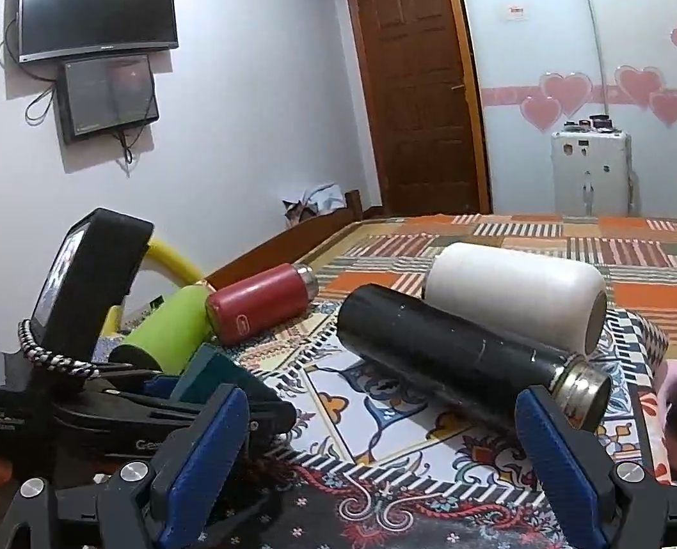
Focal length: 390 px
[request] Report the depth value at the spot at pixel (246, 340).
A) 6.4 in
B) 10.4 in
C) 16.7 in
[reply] C) 16.7 in
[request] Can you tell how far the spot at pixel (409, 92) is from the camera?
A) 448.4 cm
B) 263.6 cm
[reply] B) 263.6 cm
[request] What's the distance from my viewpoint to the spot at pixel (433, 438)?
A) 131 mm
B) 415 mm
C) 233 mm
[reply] C) 233 mm
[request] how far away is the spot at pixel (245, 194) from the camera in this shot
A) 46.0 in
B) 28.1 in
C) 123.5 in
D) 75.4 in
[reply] D) 75.4 in
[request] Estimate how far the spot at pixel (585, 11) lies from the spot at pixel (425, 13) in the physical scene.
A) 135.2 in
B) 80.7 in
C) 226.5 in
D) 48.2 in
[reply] D) 48.2 in
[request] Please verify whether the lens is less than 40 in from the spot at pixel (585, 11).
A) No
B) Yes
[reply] A) No
